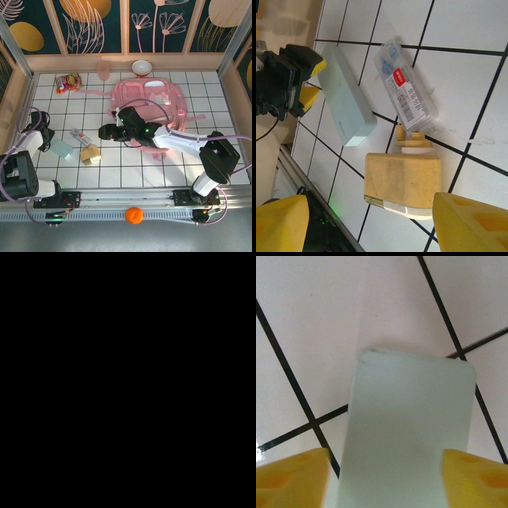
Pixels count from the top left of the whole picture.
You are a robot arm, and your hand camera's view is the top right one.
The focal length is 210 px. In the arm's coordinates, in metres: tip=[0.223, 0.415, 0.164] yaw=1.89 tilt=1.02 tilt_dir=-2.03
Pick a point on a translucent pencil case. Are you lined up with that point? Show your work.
Translucent pencil case: at (406, 87)
Going straight down, the gripper lands at: (492, 182)
Gap right in the image ≈ -0.074 m
Gap up in the image ≈ 0.109 m
Image right, in the arm's axes = (cos(yaw), sin(yaw)) = (cos(1.89), sin(1.89)) = (-0.314, 0.949)
Image up, in the arm's axes = (-sin(yaw), cos(yaw)) = (-0.949, -0.314)
Move = gap right × image right + gap up × image up = -0.074 × (-0.314, 0.949) + 0.109 × (-0.949, -0.314) = (-0.080, -0.104) m
Target = tip + move = (0.223, 0.415) + (-0.080, -0.104) = (0.143, 0.311) m
Distance to move = √((-0.080)² + (-0.104)²) = 0.131 m
Lined up (within 0.02 m)? 0.131 ≥ 0.02, so no
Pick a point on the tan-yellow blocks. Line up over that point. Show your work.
Tan-yellow blocks: at (404, 181)
Going straight down, the gripper lands at: (492, 182)
Gap right in the image ≈ -0.064 m
Gap up in the image ≈ 0.001 m
Image right, in the arm's axes = (cos(yaw), sin(yaw)) = (cos(1.89), sin(1.89)) = (-0.314, 0.949)
Image up, in the arm's axes = (-sin(yaw), cos(yaw)) = (-0.949, -0.314)
Move = gap right × image right + gap up × image up = -0.064 × (-0.314, 0.949) + 0.001 × (-0.949, -0.314) = (0.019, -0.061) m
Target = tip + move = (0.223, 0.415) + (0.019, -0.061) = (0.242, 0.354) m
Distance to move = √(0.019² + (-0.061)²) = 0.064 m
Lined up before moving (within 0.02 m)? 0.064 ≥ 0.02, so no
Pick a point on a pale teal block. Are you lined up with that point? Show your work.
Pale teal block: at (346, 102)
Going straight down, the gripper lands at: (492, 182)
Gap right in the image ≈ -0.185 m
Gap up in the image ≈ 0.116 m
Image right, in the arm's axes = (cos(yaw), sin(yaw)) = (cos(1.89), sin(1.89)) = (-0.314, 0.949)
Image up, in the arm's axes = (-sin(yaw), cos(yaw)) = (-0.949, -0.314)
Move = gap right × image right + gap up × image up = -0.185 × (-0.314, 0.949) + 0.116 × (-0.949, -0.314) = (-0.052, -0.212) m
Target = tip + move = (0.223, 0.415) + (-0.052, -0.212) = (0.171, 0.203) m
Distance to move = √((-0.052)² + (-0.212)²) = 0.218 m
Lined up (within 0.02 m)? 0.218 ≥ 0.02, so no
